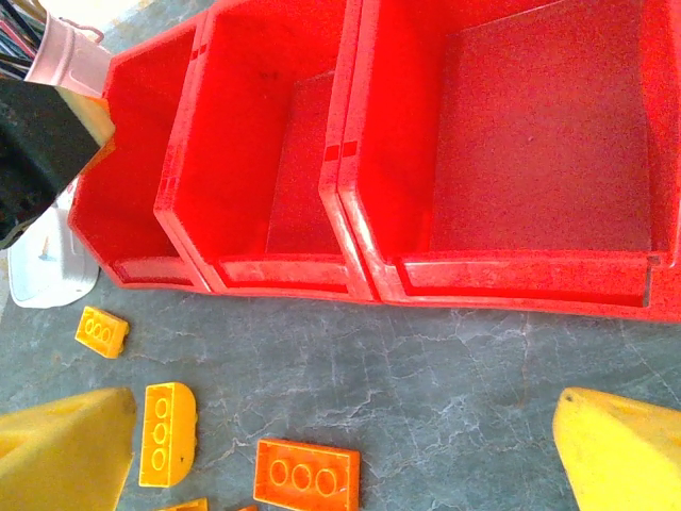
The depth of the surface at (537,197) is 202mm.
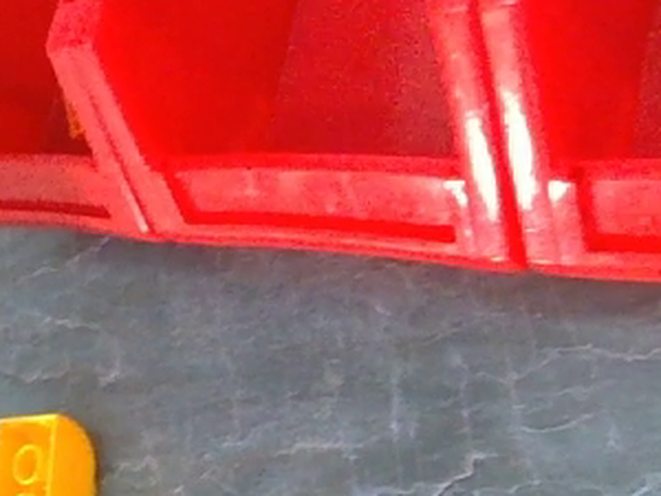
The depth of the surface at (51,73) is 362mm.
